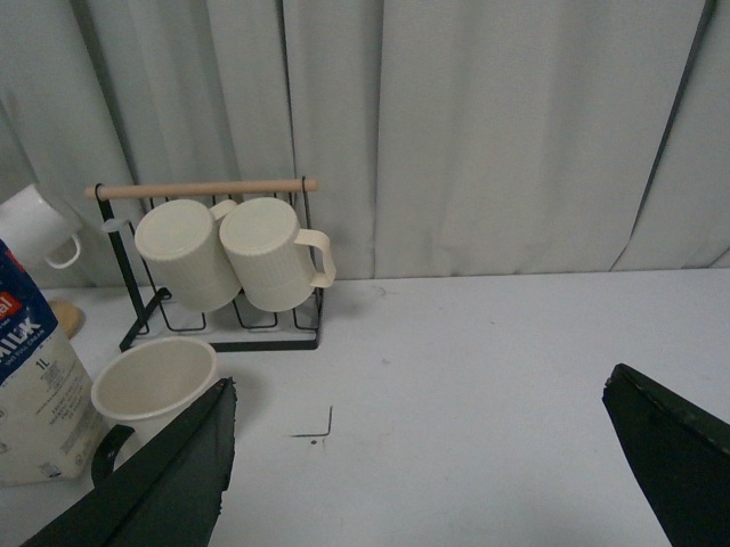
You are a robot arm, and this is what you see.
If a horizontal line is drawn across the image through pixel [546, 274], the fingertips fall below it.
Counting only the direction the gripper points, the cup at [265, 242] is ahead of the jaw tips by 30.7 cm.
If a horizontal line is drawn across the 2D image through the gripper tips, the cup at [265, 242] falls above it.
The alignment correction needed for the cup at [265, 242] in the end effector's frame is 10.2 cm left and 11.2 cm down.
